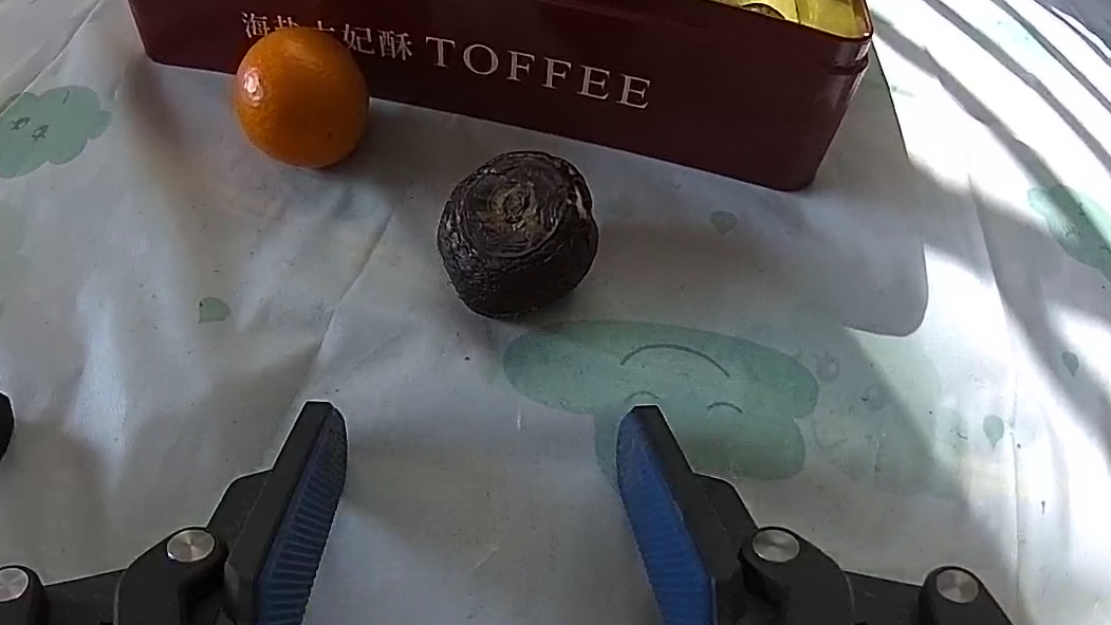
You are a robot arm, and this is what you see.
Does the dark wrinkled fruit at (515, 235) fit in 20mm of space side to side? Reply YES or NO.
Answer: NO
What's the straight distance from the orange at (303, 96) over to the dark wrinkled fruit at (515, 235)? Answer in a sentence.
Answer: The direct distance between the orange at (303, 96) and the dark wrinkled fruit at (515, 235) works out to 63mm.
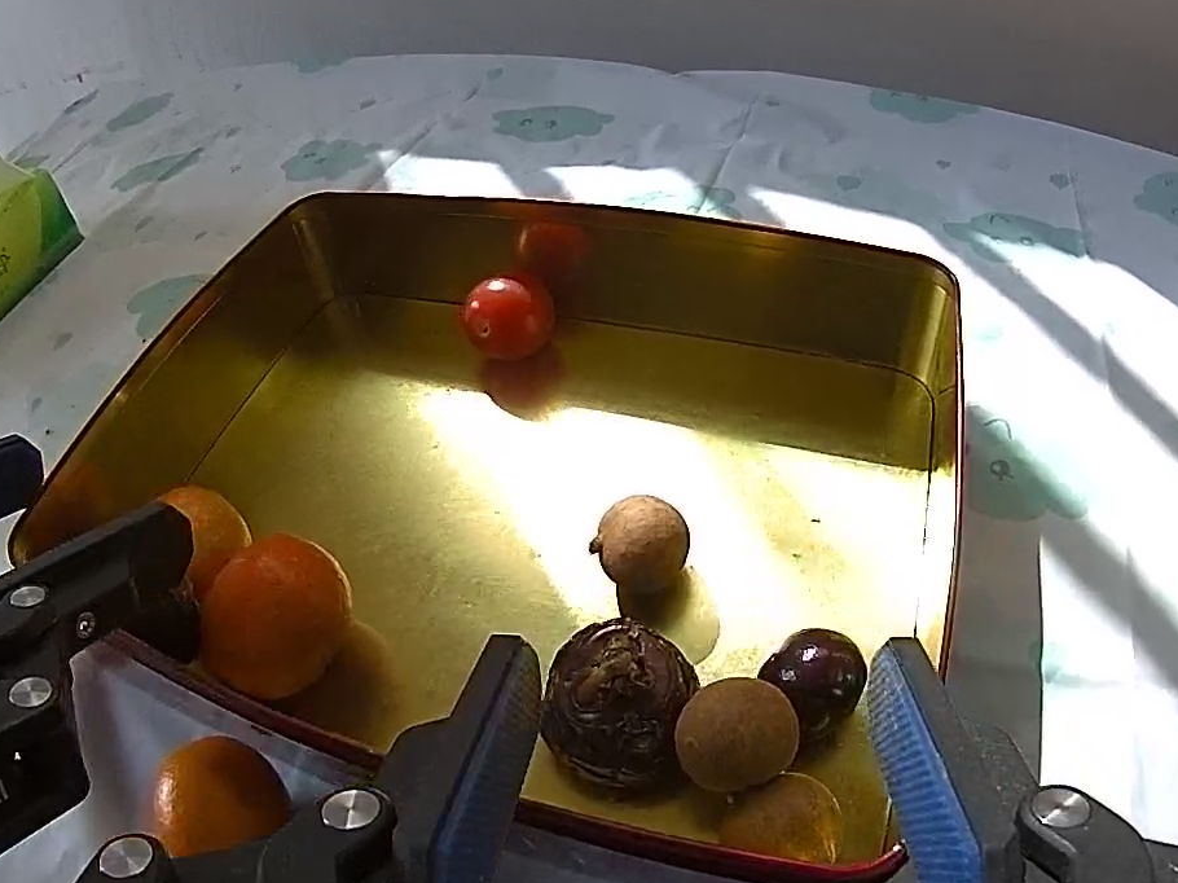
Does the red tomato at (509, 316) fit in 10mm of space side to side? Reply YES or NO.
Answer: NO
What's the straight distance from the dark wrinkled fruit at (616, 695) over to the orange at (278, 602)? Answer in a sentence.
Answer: The direct distance between the dark wrinkled fruit at (616, 695) and the orange at (278, 602) works out to 82mm.
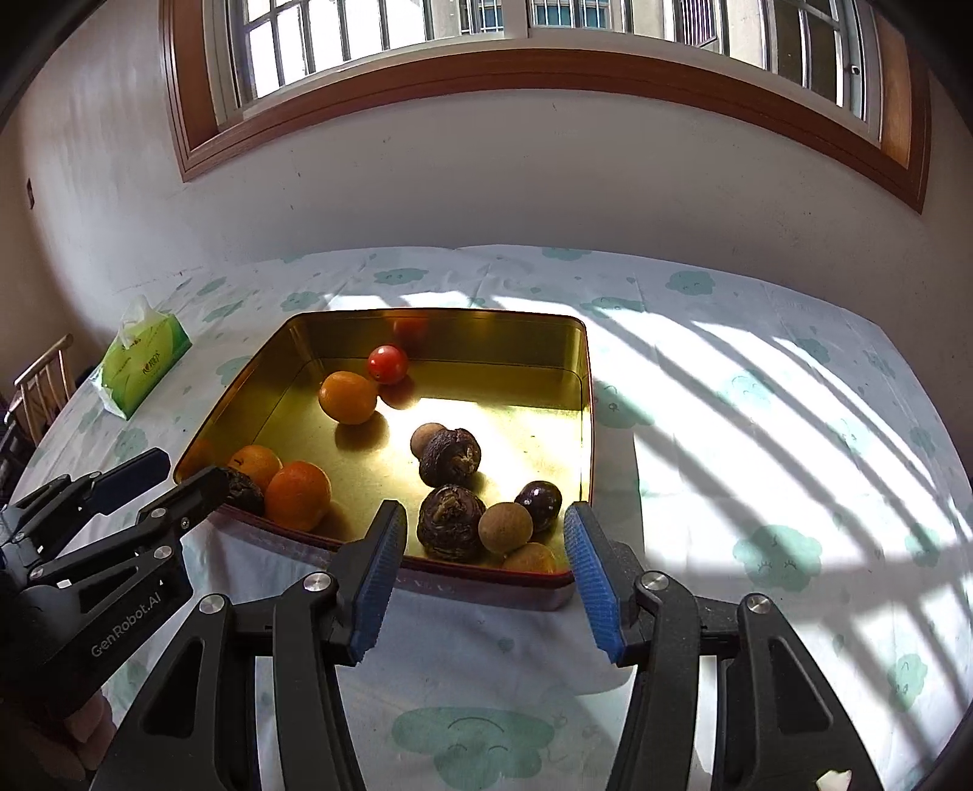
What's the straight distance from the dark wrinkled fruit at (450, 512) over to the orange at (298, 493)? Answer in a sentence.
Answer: The direct distance between the dark wrinkled fruit at (450, 512) and the orange at (298, 493) works out to 82mm.
